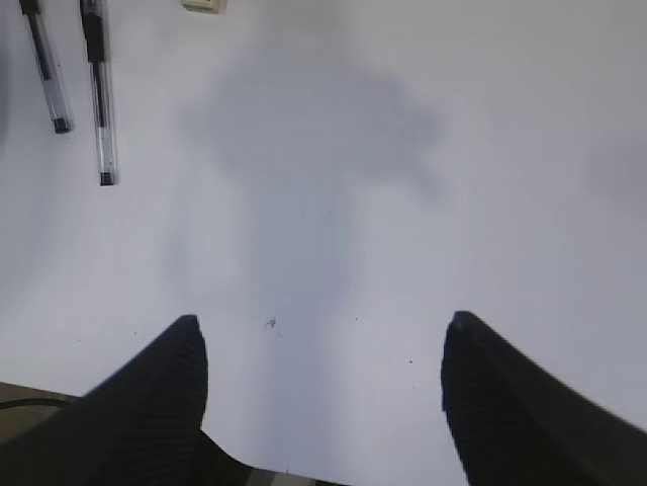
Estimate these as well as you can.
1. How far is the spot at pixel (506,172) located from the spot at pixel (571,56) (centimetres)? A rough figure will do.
8 centimetres
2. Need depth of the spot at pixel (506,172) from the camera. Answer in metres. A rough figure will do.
0.32 metres
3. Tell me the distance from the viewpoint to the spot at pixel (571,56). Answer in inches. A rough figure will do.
12 inches
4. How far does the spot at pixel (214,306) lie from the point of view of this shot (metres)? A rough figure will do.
0.33 metres
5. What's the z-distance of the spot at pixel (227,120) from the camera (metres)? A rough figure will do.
0.33 metres
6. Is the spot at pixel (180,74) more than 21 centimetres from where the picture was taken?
yep
